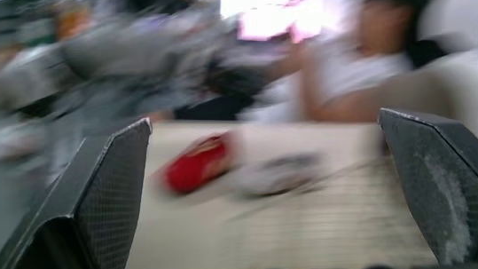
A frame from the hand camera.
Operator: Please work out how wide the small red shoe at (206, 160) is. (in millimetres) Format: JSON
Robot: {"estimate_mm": 65}
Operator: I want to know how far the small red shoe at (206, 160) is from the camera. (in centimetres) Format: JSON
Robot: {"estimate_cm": 57.0}
